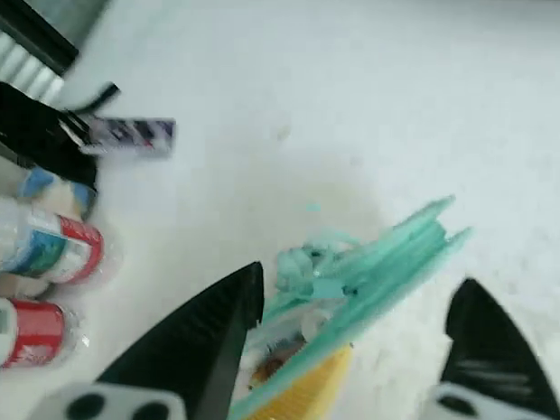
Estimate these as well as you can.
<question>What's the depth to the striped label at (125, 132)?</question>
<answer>Its depth is about 47.3 cm.</answer>
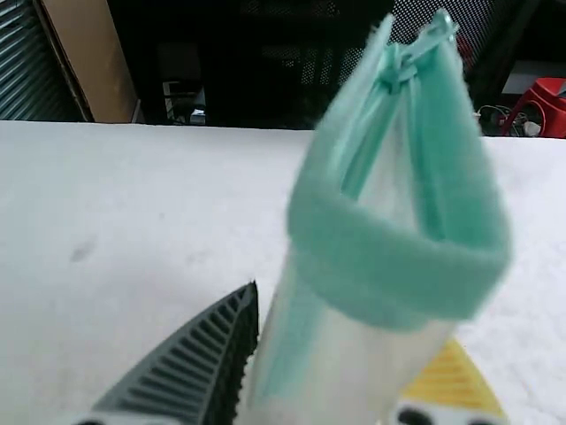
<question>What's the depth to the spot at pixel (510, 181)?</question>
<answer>Its depth is about 44.6 cm.</answer>
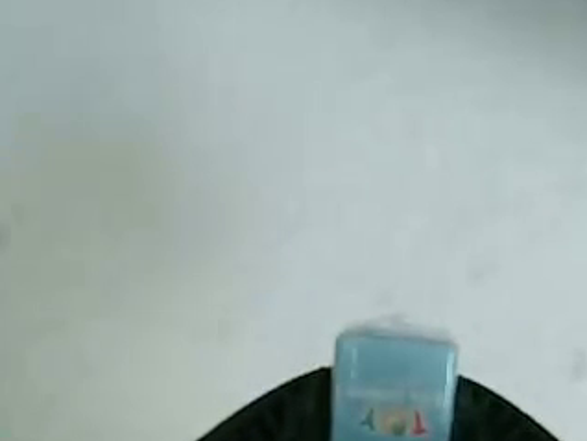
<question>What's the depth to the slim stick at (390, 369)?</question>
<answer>Its depth is about 12.5 cm.</answer>
